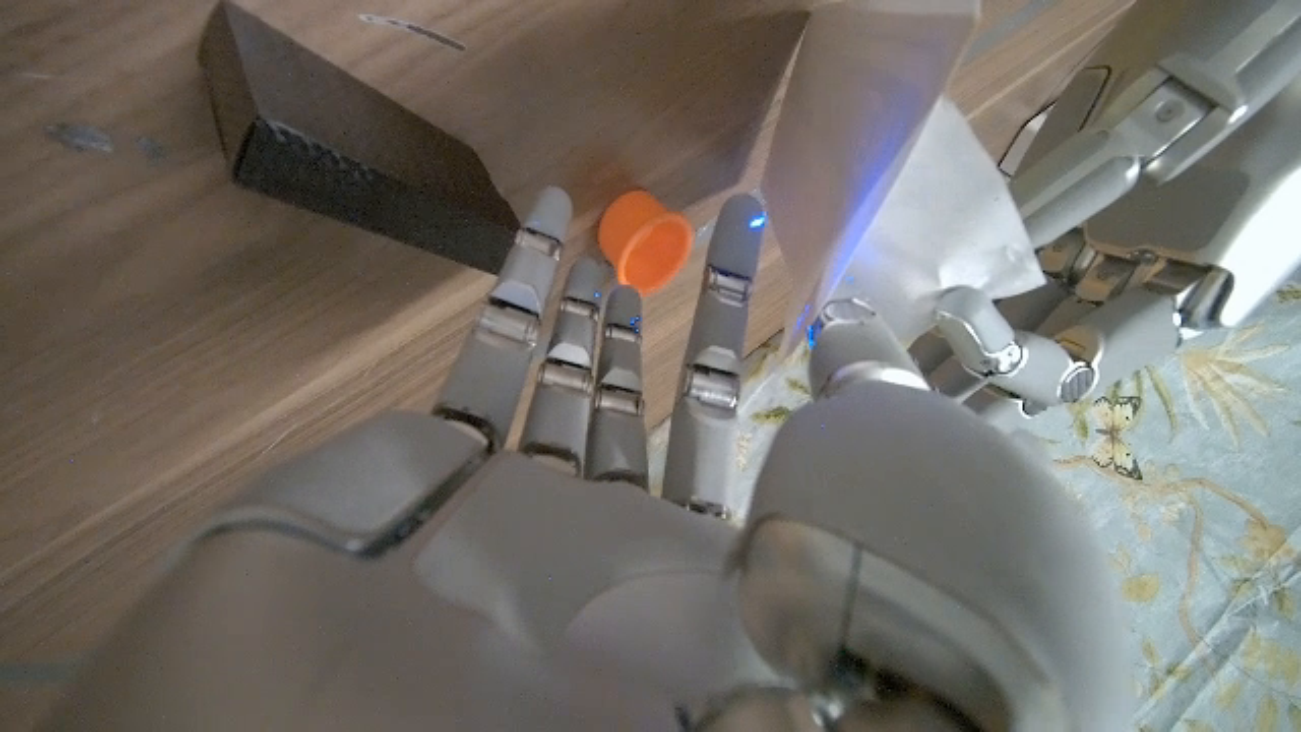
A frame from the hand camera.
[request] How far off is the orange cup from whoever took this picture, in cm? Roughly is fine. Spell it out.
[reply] Twenty-eight centimetres.
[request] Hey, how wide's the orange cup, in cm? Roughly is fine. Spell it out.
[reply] Six centimetres.
